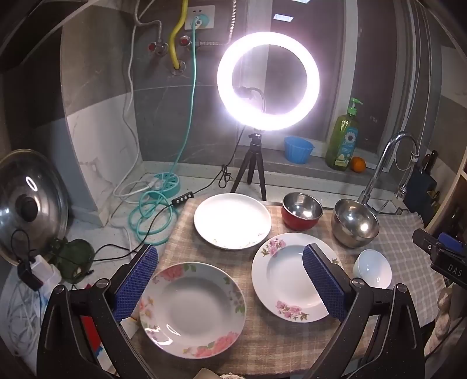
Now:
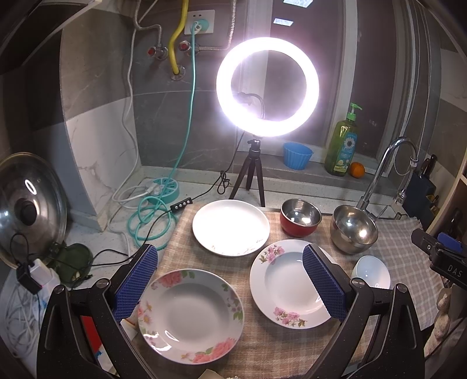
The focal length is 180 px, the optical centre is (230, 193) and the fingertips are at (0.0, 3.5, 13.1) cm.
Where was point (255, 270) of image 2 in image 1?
[257, 263]
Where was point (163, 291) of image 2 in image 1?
[165, 285]
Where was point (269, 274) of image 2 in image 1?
[271, 267]
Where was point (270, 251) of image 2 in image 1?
[271, 244]
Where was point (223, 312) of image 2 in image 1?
[225, 305]
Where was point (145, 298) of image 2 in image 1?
[146, 292]
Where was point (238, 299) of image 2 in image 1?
[240, 293]
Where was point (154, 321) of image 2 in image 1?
[156, 315]
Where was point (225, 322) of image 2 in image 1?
[227, 315]
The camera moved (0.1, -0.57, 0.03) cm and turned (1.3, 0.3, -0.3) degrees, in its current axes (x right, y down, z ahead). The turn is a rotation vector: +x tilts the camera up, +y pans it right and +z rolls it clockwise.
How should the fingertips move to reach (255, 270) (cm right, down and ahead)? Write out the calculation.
Same point in image 1: (257, 263)
Lens distortion: small
Corrected for the turn = (257, 263) rotated by (-1.3, -0.3, 0.3) degrees = (256, 268)
Disparity in y = 268 − 270 = -2 px, too small to triangulate
Depth ≈ 30.5 cm
Right of the camera ≈ 4.6 cm
Down from the camera ≈ 14.1 cm
From the fingertips = (right, down, depth) − fingertips = (4.6, 14.1, 30.5) − (0.0, 3.5, 13.1) = (4.6, 10.6, 17.4) cm
Between the fingers? no
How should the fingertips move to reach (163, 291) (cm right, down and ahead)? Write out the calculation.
Same point in image 1: (165, 285)
Lens distortion: too large to triangulate
Depth ≈ 26.4 cm
Right of the camera ≈ -11.7 cm
Down from the camera ≈ 17.0 cm
From the fingertips = (right, down, depth) − fingertips = (-11.7, 17.0, 26.4) − (0.0, 3.5, 13.1) = (-11.7, 13.5, 13.3) cm
Between the fingers? no
